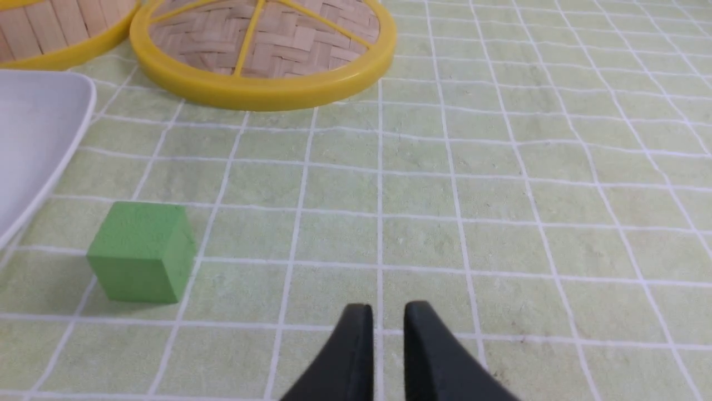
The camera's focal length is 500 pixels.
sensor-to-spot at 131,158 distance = 13 in
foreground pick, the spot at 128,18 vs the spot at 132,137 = the spot at 132,137
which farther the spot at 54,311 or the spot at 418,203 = the spot at 418,203
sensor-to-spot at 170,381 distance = 9 in
